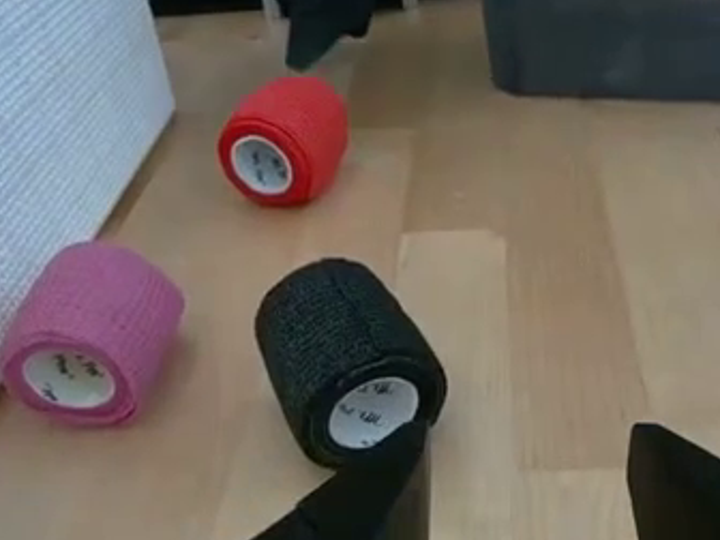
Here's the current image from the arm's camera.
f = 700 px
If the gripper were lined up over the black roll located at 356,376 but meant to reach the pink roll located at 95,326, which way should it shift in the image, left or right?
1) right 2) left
2
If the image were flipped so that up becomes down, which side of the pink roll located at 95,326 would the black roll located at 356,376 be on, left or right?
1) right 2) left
1
